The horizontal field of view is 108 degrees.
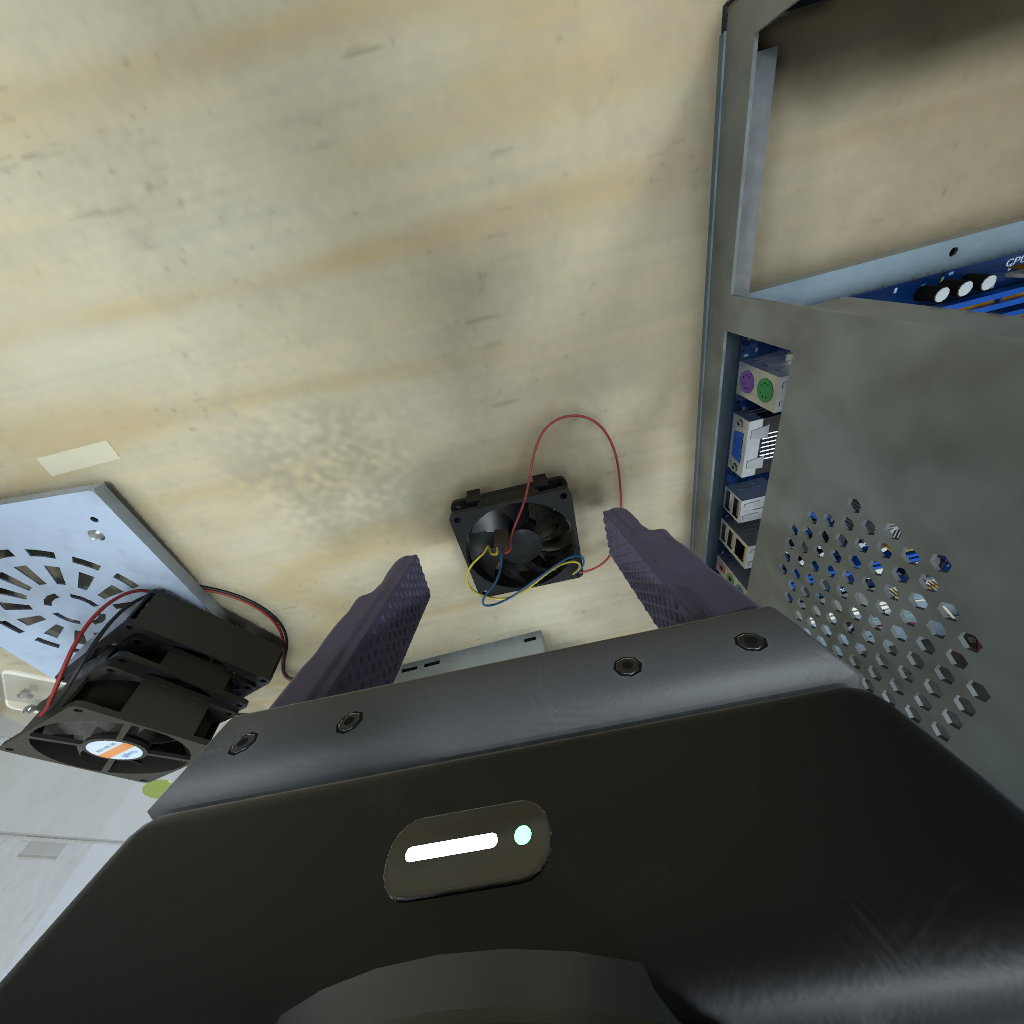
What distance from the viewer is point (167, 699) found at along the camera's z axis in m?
0.223

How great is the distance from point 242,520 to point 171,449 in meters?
0.050

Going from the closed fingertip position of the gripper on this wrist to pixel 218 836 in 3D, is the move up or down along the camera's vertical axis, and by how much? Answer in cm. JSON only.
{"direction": "down", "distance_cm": 2.3}

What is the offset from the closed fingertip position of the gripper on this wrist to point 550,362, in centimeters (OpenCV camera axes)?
(1.8, -9.5, 0.0)

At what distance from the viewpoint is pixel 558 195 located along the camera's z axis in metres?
0.149

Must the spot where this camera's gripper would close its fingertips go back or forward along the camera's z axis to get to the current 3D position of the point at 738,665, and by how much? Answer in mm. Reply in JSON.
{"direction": "back", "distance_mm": 126}

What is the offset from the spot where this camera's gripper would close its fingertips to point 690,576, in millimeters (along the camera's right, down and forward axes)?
(49, -3, -80)

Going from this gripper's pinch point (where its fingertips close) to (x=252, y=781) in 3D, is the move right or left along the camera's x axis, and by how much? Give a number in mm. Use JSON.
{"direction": "left", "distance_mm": 42}

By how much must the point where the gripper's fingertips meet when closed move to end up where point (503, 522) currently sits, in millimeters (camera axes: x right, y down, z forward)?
(-6, -15, 38)

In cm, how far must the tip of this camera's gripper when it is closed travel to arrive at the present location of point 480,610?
11.6

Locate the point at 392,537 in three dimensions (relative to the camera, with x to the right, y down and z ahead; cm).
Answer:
(-7.7, 1.6, 23.9)

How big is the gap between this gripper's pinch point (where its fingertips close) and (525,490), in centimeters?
4.4

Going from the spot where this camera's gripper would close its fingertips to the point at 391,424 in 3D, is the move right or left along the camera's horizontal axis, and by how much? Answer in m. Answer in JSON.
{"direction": "left", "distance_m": 0.065}

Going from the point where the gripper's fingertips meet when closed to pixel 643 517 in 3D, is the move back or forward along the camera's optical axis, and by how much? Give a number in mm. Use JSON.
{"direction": "forward", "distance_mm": 60}

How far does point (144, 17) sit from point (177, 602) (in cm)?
26.4

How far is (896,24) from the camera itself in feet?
0.425

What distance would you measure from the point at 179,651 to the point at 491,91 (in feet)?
1.064

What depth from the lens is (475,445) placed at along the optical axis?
207 millimetres

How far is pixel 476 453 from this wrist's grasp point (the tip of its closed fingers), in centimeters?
6.3

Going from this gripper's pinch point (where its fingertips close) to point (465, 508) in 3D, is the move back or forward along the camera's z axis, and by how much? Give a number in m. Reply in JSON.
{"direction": "forward", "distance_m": 0.036}
